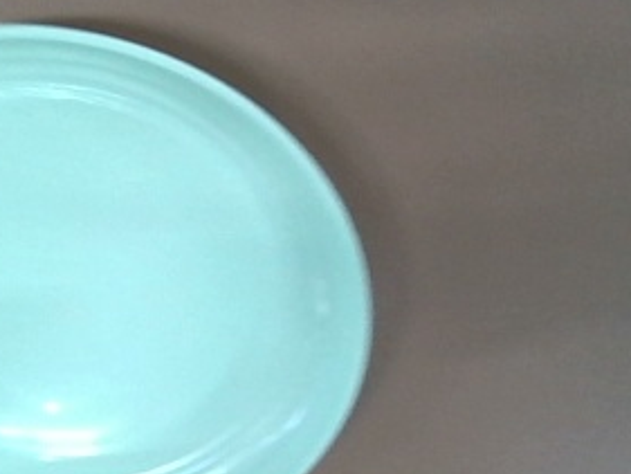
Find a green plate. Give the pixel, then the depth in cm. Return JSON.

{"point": [30, 290], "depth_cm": 27.7}

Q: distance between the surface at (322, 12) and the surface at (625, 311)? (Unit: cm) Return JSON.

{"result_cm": 15.3}

